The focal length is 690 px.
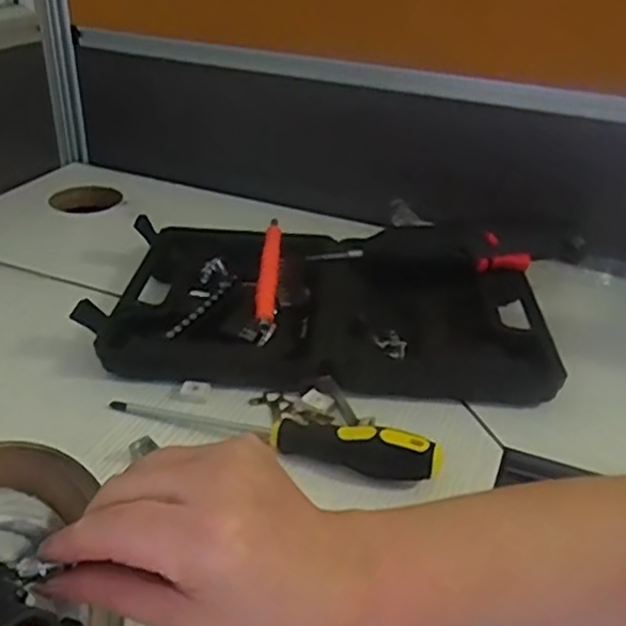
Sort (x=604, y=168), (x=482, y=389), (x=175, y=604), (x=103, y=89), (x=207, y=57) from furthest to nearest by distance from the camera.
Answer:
(x=103, y=89) → (x=207, y=57) → (x=604, y=168) → (x=482, y=389) → (x=175, y=604)

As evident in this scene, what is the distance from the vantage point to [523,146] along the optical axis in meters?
0.669

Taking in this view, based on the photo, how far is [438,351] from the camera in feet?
1.752

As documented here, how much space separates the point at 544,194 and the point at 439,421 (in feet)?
1.052

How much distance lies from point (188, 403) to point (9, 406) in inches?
4.95

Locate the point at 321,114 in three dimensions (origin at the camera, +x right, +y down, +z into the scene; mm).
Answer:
(8, -203, 708)

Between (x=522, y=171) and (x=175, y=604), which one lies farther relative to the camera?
(x=522, y=171)

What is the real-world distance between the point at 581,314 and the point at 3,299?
49.9cm

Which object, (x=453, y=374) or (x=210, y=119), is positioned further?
(x=210, y=119)

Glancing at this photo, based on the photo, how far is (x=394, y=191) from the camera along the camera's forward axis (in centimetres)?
71.7

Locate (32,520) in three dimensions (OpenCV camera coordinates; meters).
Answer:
(-0.106, 0.079, 0.263)

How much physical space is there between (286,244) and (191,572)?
44.3 centimetres

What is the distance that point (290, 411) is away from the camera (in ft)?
1.611

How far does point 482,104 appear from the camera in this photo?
653 mm

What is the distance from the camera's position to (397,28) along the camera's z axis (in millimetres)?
752

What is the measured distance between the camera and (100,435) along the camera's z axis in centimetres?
46.6

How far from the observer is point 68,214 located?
30.12 inches

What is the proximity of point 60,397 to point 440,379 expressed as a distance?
10.92 inches

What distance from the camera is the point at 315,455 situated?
437 mm

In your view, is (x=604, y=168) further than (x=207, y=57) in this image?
No

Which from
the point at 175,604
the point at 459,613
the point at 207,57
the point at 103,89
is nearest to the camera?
the point at 175,604

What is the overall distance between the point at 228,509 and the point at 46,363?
342 millimetres

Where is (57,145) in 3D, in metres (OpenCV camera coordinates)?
(-0.320, -0.209, 0.868)
